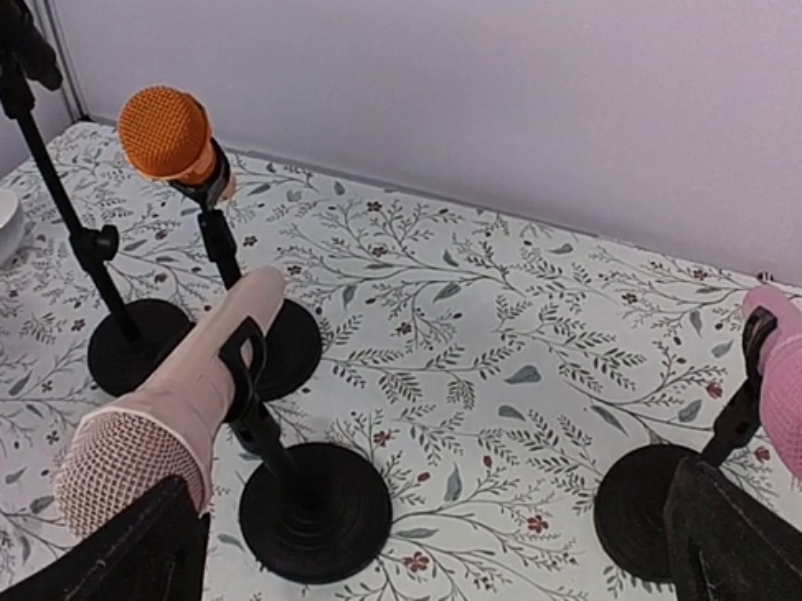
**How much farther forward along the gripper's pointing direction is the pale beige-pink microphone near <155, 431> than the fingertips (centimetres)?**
around 4.7 centimetres

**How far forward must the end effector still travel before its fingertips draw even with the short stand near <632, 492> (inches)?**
around 7.1 inches

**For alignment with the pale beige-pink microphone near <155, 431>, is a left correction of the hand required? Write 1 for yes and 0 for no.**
1

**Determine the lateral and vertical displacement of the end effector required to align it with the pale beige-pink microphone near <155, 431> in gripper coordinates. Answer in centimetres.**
left by 8.5 centimetres, down by 3.6 centimetres

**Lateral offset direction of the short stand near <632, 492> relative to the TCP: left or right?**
right

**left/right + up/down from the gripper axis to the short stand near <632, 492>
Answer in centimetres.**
right by 14.9 centimetres, down by 24.7 centimetres

